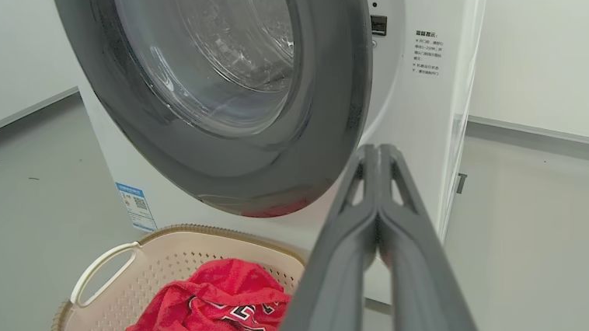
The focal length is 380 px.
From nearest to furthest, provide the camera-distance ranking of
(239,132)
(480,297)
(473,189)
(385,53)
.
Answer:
1. (385,53)
2. (239,132)
3. (480,297)
4. (473,189)

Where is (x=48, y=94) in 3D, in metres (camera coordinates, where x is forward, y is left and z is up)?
(1.214, 0.705, 0.210)

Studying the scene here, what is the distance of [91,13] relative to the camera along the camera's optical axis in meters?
0.522

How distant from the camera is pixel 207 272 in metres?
0.527

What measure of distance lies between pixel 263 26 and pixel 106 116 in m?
0.309

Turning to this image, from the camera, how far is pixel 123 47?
0.535m

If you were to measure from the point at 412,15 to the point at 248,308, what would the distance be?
15.71 inches

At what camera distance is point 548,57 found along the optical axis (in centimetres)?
78.7

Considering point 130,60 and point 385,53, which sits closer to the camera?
point 385,53

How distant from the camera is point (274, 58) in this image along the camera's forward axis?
1.621ft

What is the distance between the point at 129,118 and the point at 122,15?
0.134 meters

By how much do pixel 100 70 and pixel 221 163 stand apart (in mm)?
207

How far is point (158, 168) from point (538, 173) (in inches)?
33.17

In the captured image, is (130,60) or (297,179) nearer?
(297,179)

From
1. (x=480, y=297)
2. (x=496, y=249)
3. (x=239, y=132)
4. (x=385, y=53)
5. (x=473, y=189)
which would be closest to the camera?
(x=385, y=53)

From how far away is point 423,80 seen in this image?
0.370m

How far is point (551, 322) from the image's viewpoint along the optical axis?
54.9 centimetres

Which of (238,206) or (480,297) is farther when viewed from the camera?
(480,297)

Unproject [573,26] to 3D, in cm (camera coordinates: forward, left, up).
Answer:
(72.6, -60.3, 30.4)

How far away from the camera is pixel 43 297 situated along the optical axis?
2.323ft

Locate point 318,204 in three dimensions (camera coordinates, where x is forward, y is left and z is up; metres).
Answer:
(0.525, -0.033, -0.051)

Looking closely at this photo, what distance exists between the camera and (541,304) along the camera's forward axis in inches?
22.67

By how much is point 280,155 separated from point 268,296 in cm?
20.5
